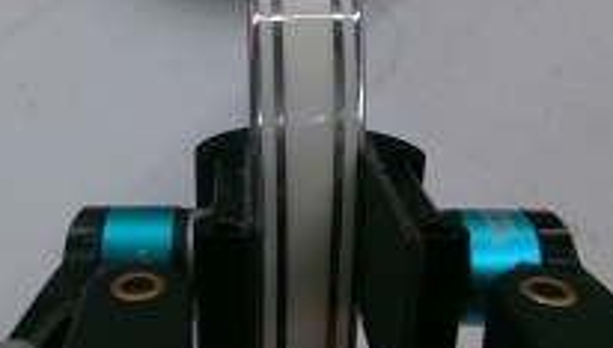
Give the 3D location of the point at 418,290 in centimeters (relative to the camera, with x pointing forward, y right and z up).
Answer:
(7.7, 1.3, -1.3)

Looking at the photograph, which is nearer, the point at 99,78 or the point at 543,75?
the point at 99,78

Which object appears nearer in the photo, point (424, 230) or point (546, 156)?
point (424, 230)

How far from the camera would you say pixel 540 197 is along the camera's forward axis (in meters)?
0.277

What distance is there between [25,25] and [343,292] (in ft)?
0.828

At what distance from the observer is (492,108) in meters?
0.299

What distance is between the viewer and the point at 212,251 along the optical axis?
82 mm

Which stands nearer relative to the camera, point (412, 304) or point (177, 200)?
point (412, 304)

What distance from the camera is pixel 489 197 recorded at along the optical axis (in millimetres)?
273

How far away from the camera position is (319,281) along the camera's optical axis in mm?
91

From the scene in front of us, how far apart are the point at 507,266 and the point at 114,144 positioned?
0.207 m

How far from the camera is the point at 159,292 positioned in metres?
0.071

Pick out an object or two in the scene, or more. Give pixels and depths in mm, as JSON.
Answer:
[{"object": "flat white fob", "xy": [305, 230], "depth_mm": 90}]

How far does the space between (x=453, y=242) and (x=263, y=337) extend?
3.0 centimetres

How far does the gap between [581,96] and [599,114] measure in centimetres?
1.1

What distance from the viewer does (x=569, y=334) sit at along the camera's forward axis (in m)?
0.067

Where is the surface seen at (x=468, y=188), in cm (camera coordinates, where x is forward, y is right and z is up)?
(27.4, 6.6, -0.6)

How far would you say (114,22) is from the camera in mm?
294
